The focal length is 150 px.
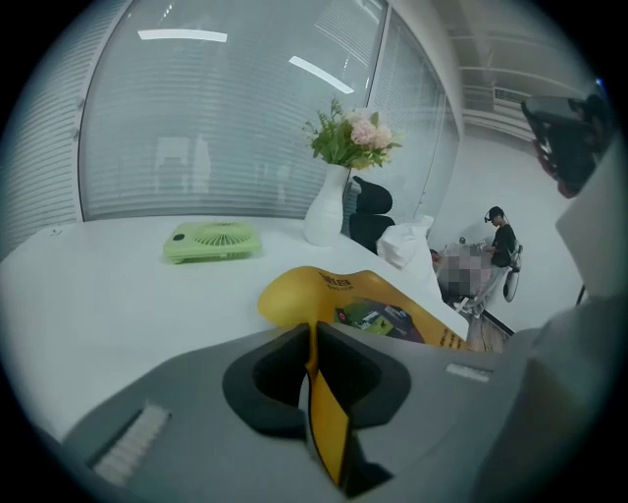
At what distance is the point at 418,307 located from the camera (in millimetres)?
228

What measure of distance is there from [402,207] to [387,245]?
82.9 centimetres

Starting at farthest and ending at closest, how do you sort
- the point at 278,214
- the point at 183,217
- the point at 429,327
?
the point at 278,214 > the point at 183,217 > the point at 429,327

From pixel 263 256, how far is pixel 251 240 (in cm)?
3.8

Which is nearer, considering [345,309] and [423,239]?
[345,309]

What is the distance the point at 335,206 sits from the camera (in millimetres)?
354

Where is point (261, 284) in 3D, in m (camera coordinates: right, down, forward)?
(-0.077, 0.049, 0.206)

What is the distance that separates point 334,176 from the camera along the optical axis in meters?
0.322

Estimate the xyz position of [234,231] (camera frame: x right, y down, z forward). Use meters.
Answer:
(-0.158, -0.038, 0.270)

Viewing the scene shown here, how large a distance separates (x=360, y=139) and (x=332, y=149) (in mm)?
89

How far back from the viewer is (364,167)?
28.3 centimetres

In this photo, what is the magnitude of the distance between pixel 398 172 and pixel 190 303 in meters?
1.190

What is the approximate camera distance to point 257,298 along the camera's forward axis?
18.2cm

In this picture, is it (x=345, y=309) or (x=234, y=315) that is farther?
(x=345, y=309)

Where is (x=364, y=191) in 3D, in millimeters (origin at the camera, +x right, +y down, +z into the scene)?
(212, -252, 581)

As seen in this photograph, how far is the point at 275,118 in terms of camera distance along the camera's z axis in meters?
0.382

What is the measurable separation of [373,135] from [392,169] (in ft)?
2.632

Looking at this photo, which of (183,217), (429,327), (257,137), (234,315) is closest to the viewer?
(234,315)

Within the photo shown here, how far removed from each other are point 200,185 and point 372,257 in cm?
55.5

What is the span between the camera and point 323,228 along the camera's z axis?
0.362m

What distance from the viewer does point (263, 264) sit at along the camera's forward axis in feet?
0.820

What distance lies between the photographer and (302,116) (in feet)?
1.382

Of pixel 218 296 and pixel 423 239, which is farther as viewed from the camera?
pixel 423 239
